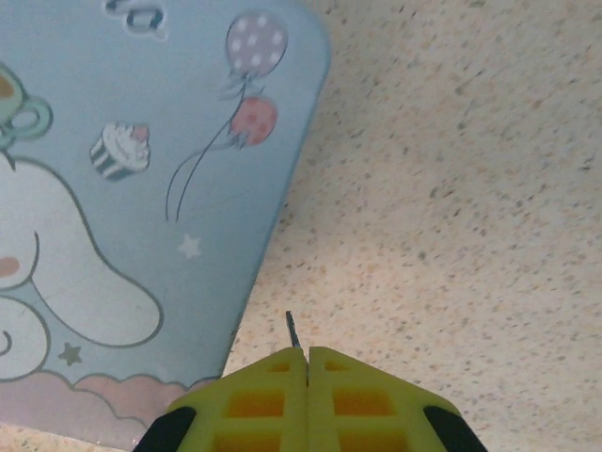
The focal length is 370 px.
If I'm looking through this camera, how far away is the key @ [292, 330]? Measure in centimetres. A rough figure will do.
17 centimetres
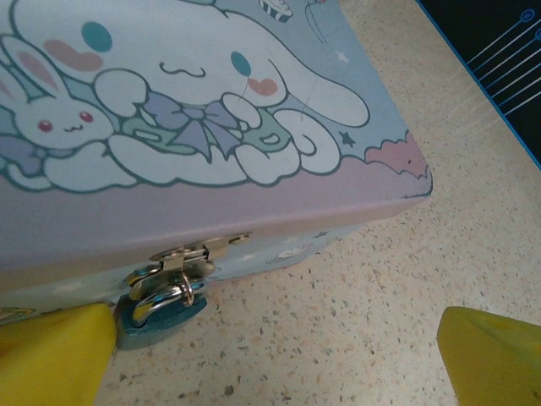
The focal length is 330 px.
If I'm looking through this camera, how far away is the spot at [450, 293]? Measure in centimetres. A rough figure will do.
21 centimetres
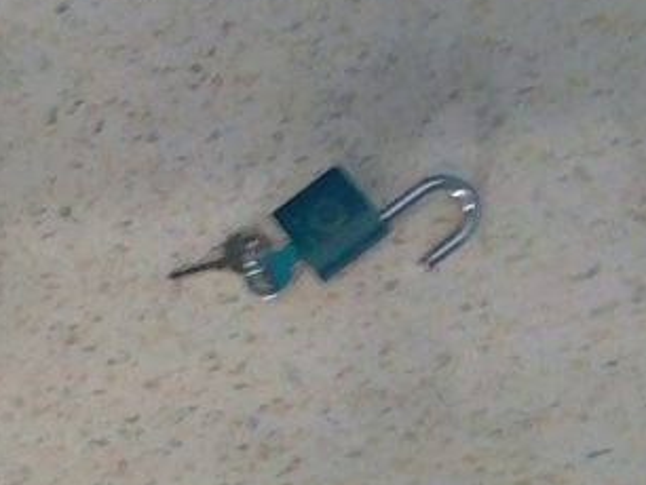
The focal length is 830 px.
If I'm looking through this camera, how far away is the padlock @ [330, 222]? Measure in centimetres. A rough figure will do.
23 centimetres
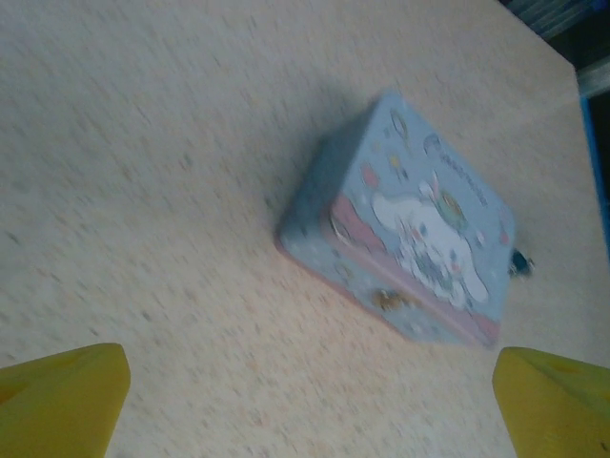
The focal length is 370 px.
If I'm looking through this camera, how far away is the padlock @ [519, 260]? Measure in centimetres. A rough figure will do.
44 centimetres
